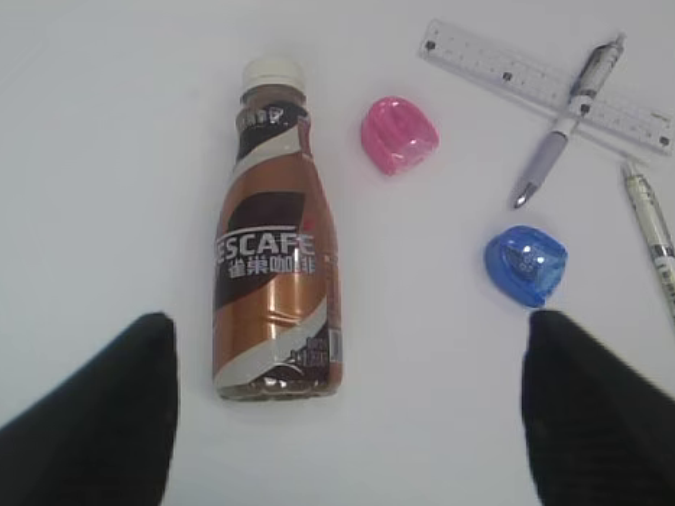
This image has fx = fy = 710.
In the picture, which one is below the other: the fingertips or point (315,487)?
point (315,487)
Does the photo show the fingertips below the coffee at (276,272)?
yes
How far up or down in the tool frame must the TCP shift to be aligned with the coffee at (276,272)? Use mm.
74 mm down
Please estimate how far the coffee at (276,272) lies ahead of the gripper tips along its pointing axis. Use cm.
roughly 16.7 cm
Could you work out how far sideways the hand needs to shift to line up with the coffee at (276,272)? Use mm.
30 mm to the left
